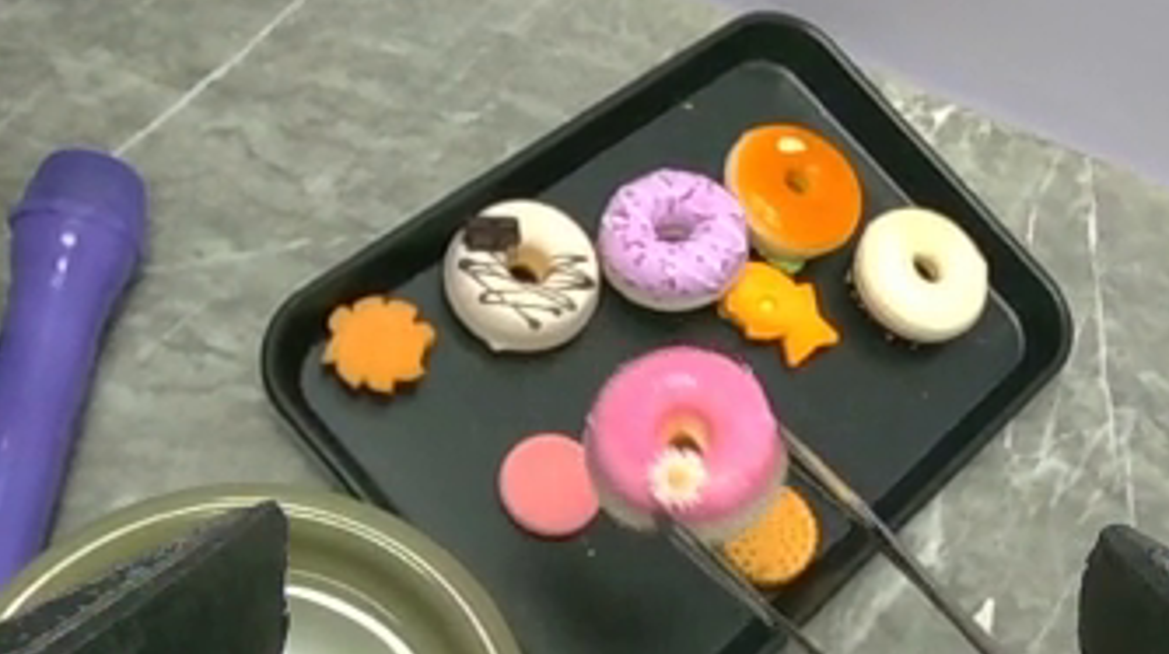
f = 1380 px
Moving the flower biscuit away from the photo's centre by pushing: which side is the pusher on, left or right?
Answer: Right.
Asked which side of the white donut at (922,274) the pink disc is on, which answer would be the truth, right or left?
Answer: Left.
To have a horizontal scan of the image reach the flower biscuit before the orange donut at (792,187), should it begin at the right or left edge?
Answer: Left.
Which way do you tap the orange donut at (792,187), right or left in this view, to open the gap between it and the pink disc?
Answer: Right.
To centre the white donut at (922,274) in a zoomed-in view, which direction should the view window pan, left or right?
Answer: Right.
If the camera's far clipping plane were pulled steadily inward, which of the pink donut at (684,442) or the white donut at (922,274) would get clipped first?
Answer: The white donut.
